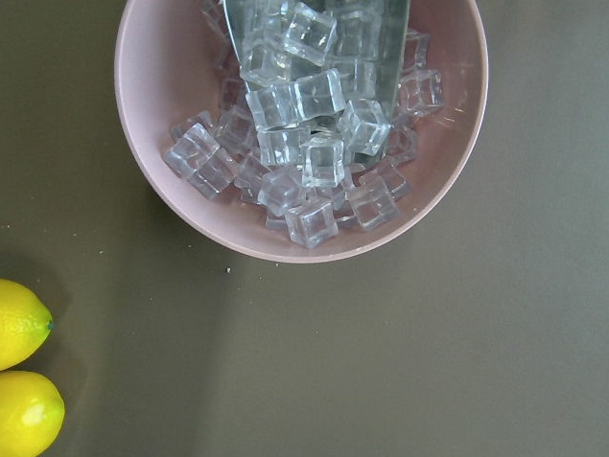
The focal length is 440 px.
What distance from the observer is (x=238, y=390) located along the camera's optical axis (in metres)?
0.357

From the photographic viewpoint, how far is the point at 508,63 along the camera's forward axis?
334 millimetres

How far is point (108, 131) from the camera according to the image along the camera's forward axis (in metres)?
0.339

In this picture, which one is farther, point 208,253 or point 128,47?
point 208,253

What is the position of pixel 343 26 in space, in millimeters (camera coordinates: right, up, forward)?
(22, 112, 245)

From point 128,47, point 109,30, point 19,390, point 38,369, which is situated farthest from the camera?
point 38,369

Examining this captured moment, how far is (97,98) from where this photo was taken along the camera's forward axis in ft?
1.107

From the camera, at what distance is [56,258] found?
0.348m

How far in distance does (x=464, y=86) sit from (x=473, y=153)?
0.305 feet

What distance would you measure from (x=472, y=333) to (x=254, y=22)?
277 mm

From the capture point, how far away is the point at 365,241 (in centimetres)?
25.3

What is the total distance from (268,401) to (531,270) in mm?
234

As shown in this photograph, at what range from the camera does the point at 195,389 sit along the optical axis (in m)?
0.357

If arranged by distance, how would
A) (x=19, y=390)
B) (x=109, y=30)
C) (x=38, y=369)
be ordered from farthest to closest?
1. (x=38, y=369)
2. (x=109, y=30)
3. (x=19, y=390)

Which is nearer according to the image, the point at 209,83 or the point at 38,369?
the point at 209,83

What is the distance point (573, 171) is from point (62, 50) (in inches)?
15.78

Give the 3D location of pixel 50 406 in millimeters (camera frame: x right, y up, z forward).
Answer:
(-181, -127, 316)

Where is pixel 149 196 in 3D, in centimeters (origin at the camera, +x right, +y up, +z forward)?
(-12.0, 2.5, 34.4)

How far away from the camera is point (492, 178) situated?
13.44 inches

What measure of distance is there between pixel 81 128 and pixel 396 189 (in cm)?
24.3

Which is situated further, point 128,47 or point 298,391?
point 298,391

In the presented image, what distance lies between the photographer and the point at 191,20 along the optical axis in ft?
0.920

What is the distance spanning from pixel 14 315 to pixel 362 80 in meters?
0.279
